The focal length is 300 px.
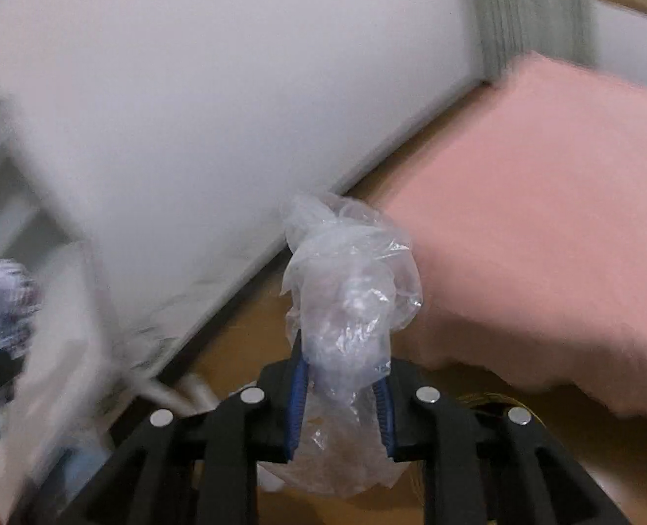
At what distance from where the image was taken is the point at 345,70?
1.040 meters

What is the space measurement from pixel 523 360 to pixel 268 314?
2.759ft

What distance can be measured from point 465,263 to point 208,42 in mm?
870

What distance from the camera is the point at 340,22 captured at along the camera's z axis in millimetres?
923

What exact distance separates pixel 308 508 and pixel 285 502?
0.219ft

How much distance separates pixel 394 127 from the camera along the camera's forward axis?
1.382m

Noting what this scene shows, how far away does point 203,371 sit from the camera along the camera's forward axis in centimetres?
95.9

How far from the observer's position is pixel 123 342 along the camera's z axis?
2.513 feet

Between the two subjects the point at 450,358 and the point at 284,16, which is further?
the point at 284,16

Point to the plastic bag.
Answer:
(349, 308)

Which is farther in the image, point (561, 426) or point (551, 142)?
point (551, 142)

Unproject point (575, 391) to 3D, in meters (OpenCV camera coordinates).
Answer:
(0.659, 0.342, 0.526)

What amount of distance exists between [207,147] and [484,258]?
30.35 inches

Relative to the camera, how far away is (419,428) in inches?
2.55

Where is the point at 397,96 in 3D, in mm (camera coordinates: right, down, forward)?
(364, -843, 1322)

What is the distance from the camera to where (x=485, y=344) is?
430 millimetres

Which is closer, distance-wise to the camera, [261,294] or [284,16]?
[284,16]

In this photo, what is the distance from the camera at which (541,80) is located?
2.924 feet
